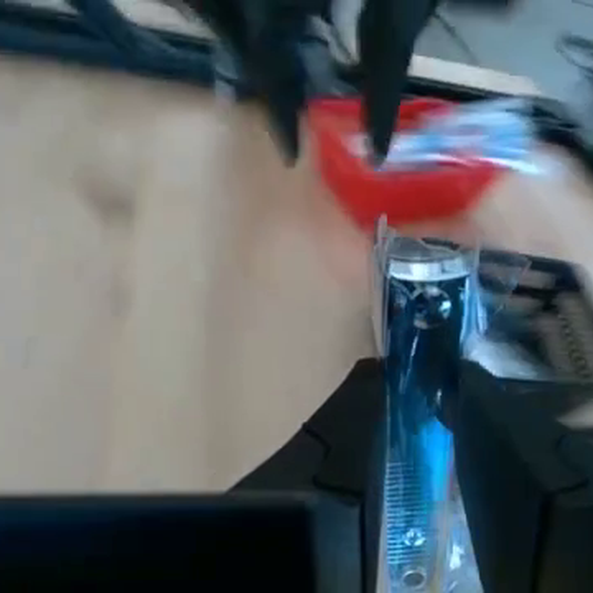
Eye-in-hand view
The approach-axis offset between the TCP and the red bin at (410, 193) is 33.4 cm.
